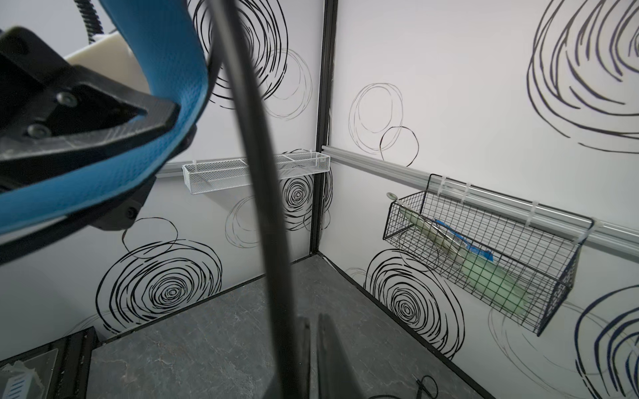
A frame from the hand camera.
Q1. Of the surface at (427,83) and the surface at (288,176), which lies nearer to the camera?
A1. The surface at (427,83) is nearer.

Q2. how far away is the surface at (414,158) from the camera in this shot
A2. The camera is 59.9 centimetres from the surface at (414,158).

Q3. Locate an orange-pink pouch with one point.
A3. I can't find the orange-pink pouch in this picture.

